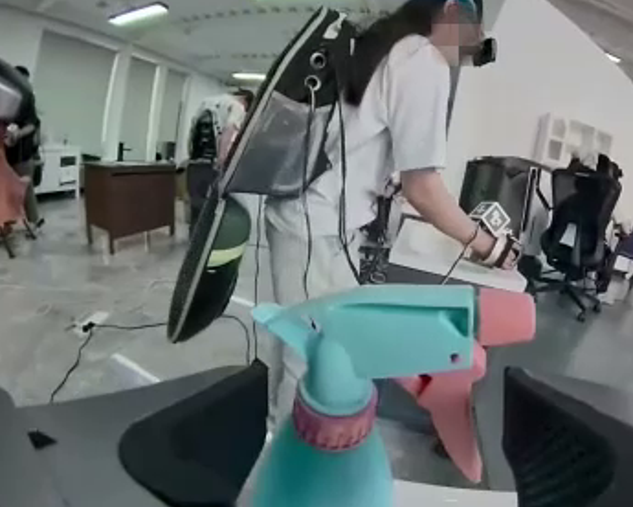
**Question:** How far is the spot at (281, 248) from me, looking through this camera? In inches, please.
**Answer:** Close to 27.8 inches.

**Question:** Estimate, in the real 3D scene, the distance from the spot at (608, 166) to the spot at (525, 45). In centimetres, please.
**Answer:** Approximately 274.1 centimetres.

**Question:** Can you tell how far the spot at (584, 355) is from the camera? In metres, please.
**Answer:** I'd estimate 1.195 metres.

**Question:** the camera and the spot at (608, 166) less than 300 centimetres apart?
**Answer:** Yes

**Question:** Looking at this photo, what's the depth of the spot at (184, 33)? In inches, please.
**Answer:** It's about 169.1 inches away.

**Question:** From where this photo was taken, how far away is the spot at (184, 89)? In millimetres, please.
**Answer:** Depth: 6058 millimetres.

